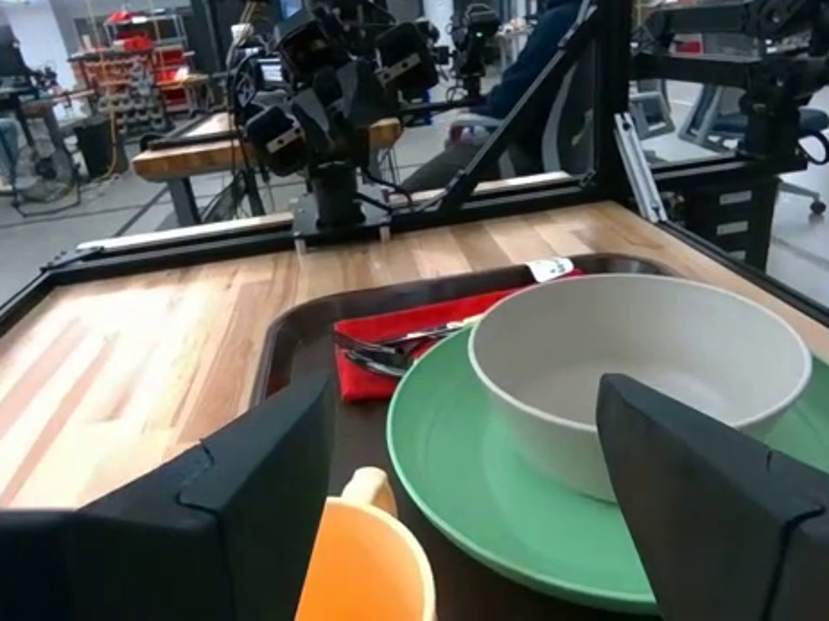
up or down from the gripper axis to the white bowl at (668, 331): Down.
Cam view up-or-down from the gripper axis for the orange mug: Down.
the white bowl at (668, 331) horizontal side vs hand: Right.
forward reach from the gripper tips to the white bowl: 24.8 cm.
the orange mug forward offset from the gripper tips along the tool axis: 6.6 cm.
